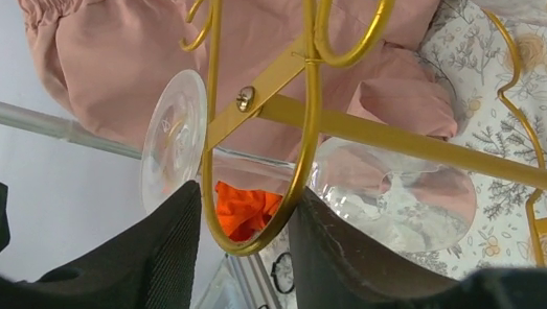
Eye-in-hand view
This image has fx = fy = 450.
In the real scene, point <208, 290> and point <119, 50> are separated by 0.641 m, point to point.
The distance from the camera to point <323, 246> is 0.090 m.
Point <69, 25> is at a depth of 0.344 m.
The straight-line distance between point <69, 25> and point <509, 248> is 0.417 m.
